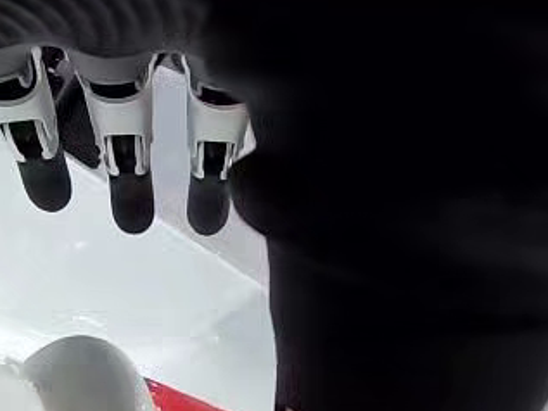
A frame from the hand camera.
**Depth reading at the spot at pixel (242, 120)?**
15 cm

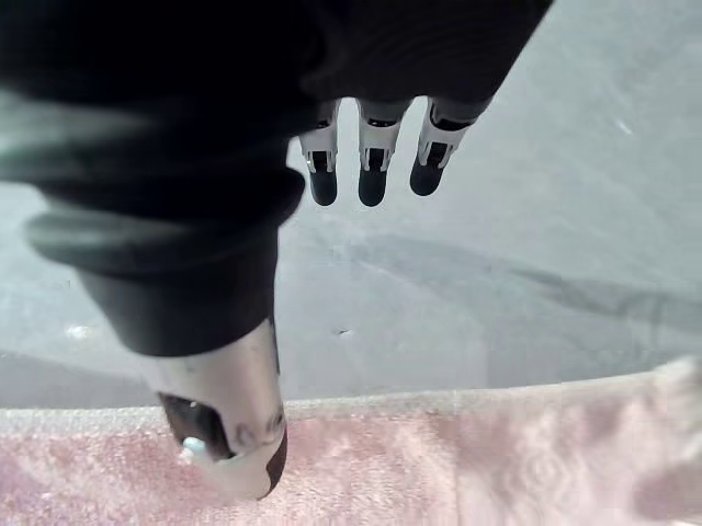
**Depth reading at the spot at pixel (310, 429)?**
18 cm

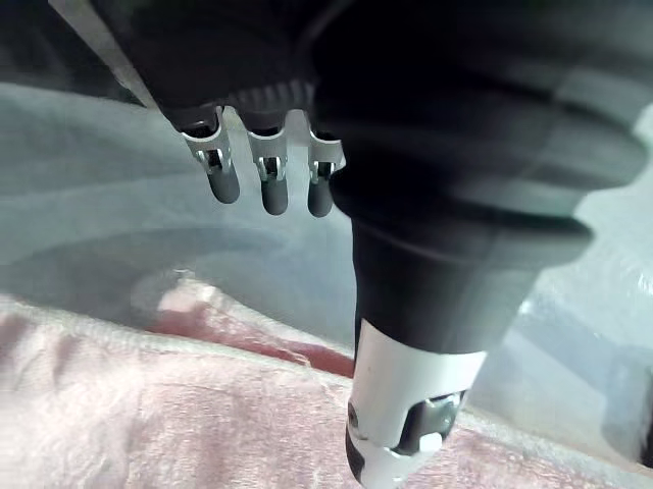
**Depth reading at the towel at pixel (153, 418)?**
14 cm

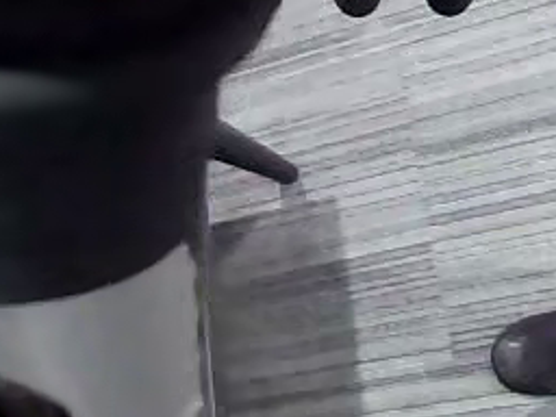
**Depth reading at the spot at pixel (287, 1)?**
79 cm

